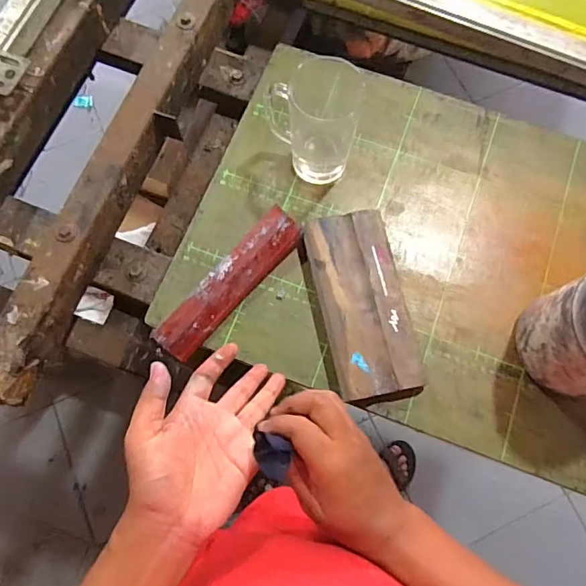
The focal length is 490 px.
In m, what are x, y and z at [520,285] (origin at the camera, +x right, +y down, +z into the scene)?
(0.254, -0.009, 0.551)

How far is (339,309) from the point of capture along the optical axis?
1.700 feet

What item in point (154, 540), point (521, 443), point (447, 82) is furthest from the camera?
point (447, 82)

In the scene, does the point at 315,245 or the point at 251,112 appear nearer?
the point at 315,245

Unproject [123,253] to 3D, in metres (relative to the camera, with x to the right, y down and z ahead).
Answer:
(-0.197, -0.046, 0.576)

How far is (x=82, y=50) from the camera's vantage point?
61.7 cm

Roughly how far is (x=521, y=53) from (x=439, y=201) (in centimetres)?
23.1

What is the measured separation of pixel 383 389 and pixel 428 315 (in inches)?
4.01

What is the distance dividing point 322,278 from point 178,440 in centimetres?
24.0

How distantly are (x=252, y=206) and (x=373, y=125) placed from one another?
183 mm

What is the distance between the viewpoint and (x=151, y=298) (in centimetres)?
54.7

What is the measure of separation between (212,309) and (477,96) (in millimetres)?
1400

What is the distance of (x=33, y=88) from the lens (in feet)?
1.853

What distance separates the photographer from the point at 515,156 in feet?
1.961

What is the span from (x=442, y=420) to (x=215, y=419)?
245mm

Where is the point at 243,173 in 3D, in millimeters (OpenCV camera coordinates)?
(-58, -142, 586)

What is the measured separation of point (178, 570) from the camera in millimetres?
335

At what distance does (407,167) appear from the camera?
59.1 centimetres

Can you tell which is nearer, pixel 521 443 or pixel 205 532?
pixel 205 532

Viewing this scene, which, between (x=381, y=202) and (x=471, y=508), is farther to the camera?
(x=471, y=508)

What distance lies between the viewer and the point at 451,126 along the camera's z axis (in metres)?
0.604

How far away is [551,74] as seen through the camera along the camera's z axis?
2.071 feet

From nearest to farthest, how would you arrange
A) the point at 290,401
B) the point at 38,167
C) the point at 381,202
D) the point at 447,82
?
1. the point at 290,401
2. the point at 381,202
3. the point at 38,167
4. the point at 447,82
